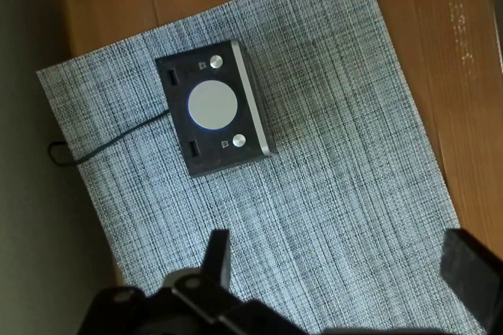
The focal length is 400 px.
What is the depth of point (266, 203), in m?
0.391
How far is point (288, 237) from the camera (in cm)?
39.3
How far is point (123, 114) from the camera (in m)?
0.378
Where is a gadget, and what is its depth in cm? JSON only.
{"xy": [179, 118], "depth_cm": 31.8}
